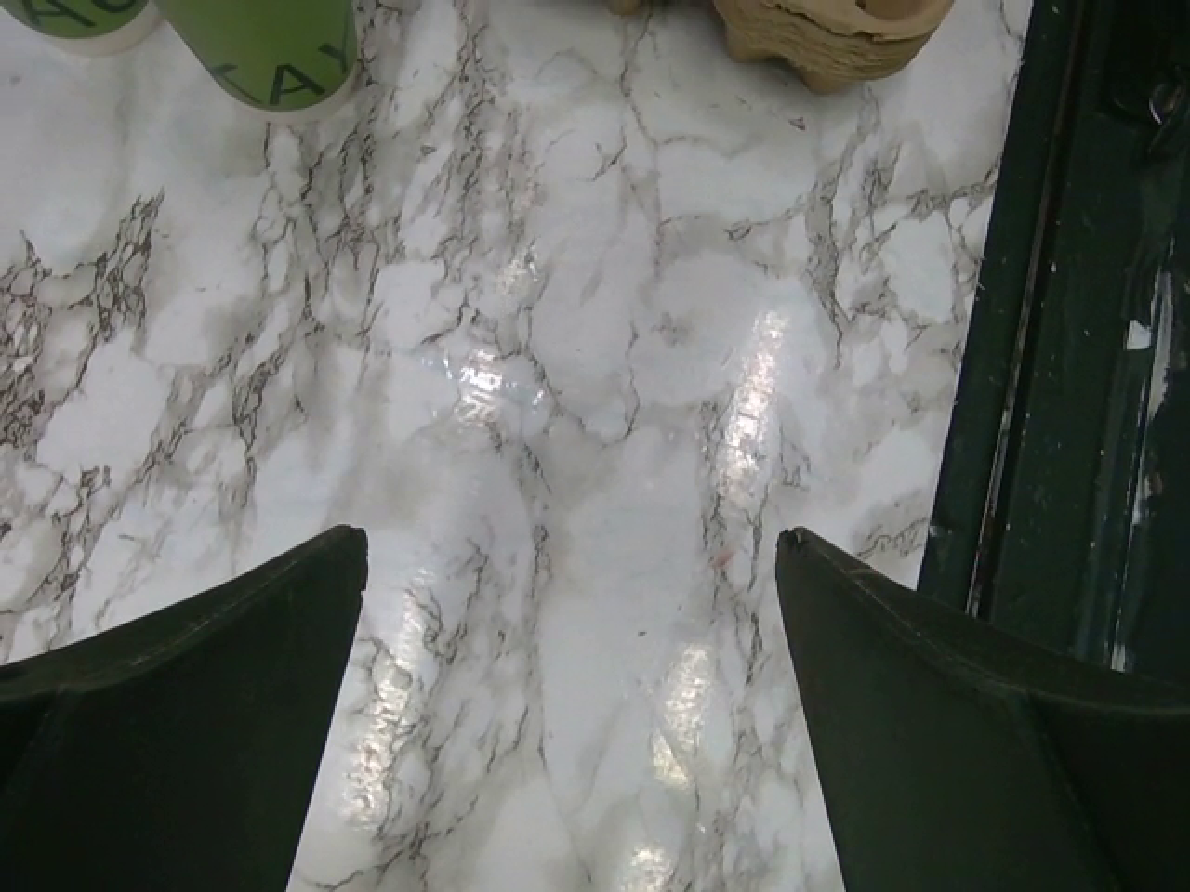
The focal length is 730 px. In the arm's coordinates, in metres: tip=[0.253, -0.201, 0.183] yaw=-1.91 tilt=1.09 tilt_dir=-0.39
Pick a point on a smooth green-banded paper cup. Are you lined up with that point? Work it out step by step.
Smooth green-banded paper cup: at (279, 54)
Spot straight below the gripper: (548, 582)
Offset right in the picture ≈ -0.111 m
Offset up in the picture ≈ 0.203 m
Picture right, in the arm's axes = (cos(yaw), sin(yaw)) = (cos(-1.91), sin(-1.91)) = (-0.333, -0.943)
Picture up, in the arm's axes = (-sin(yaw), cos(yaw)) = (0.943, -0.333)
Move = offset right × picture right + offset up × picture up = -0.111 × (-0.333, -0.943) + 0.203 × (0.943, -0.333) = (0.228, 0.037) m
Target = tip + move = (0.253, -0.201) + (0.228, 0.037) = (0.481, -0.164) m
Length of the move = √(0.228² + 0.037²) = 0.231 m
Lined up (within 0.02 m)? 0.231 ≥ 0.02, so no
